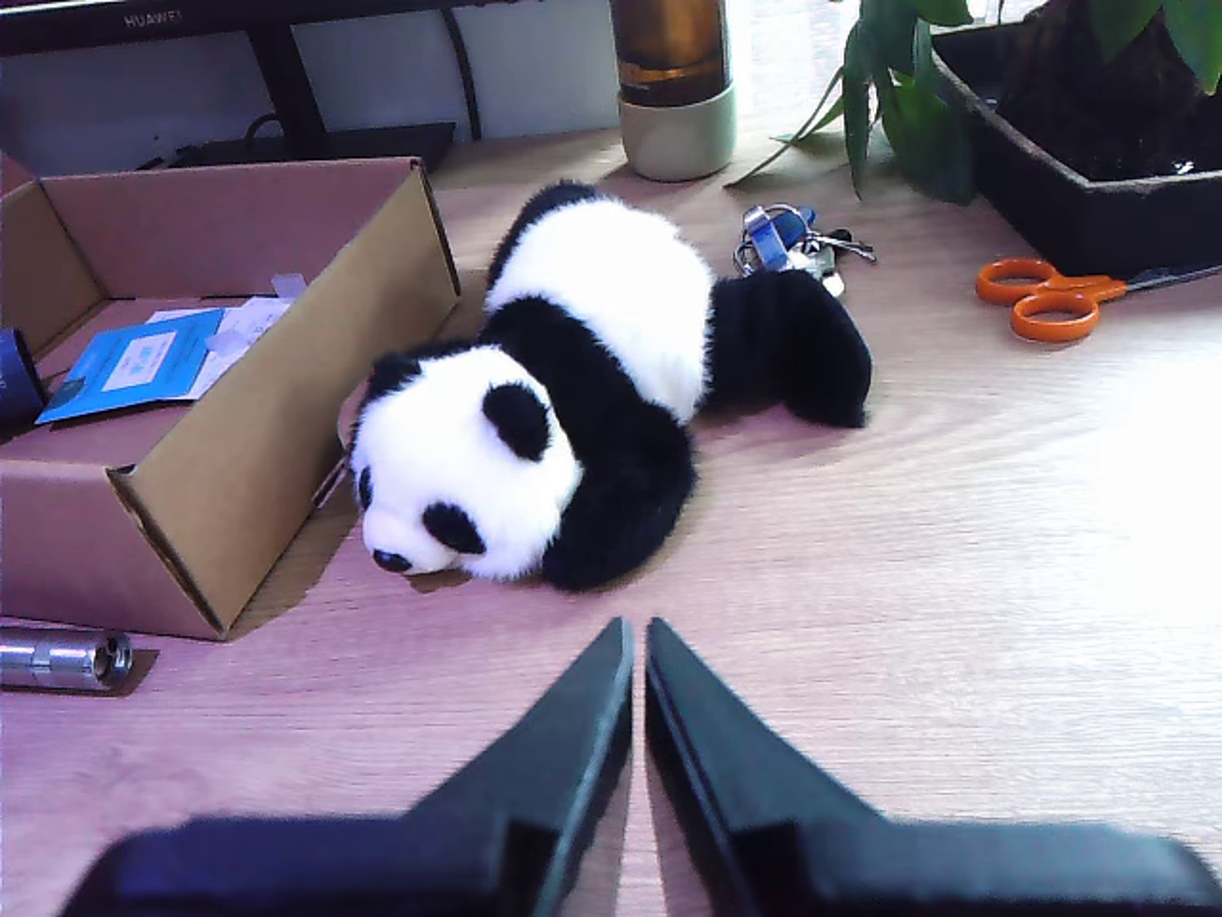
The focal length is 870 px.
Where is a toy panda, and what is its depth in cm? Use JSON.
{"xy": [573, 402], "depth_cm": 26.8}
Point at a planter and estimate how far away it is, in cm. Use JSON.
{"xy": [1089, 153], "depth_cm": 38.7}
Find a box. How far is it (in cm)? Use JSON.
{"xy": [249, 459], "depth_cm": 26.9}
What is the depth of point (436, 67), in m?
0.562
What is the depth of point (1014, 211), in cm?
39.3
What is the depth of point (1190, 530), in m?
0.252
